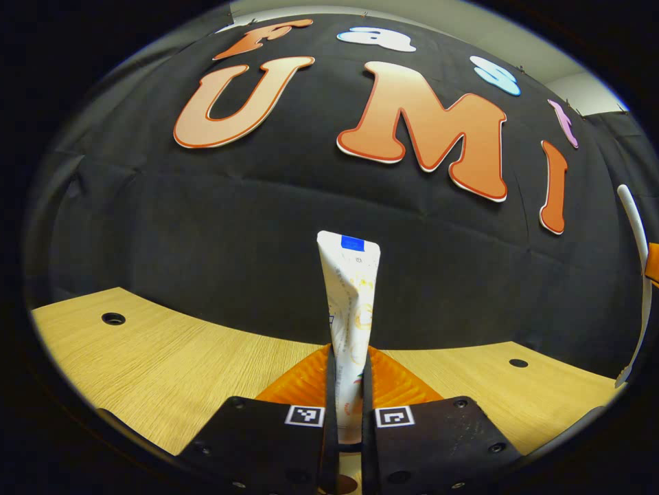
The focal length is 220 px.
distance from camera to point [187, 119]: 0.356 m.
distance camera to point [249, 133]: 0.356 m.
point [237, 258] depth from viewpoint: 0.393 m.
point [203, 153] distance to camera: 0.364 m.
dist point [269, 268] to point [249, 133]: 0.301 m.
